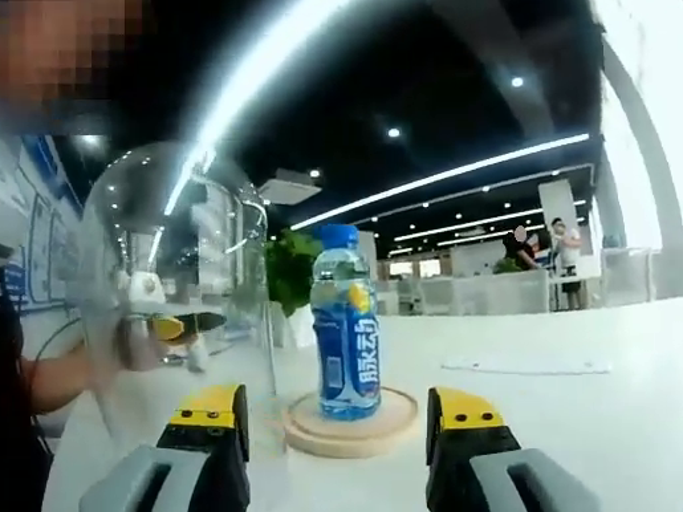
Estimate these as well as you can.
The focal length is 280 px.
Query: What's the depth to the spot at pixel (393, 135)? Round it.
Result: roughly 3.2 m
Query: The spot at pixel (557, 154) is how far from the camera? Round it.
Result: roughly 3.3 m
Query: which of the spot at pixel (393, 40) and the spot at pixel (324, 76) does the camera see from farther away
Result: the spot at pixel (324, 76)
Query: From the camera, how far is the spot at pixel (562, 244)? Round it.
Result: roughly 3.2 m
Query: In three-dimensional space, how far apart are the spot at pixel (393, 135) and the spot at pixel (562, 244)? Round it.
Result: roughly 2.9 m
Query: What is the depth value of the spot at pixel (508, 44)? Round it.
Result: roughly 1.7 m
Query: Can you tell how far the spot at pixel (385, 112) is from the camera? Round it.
Result: roughly 2.8 m
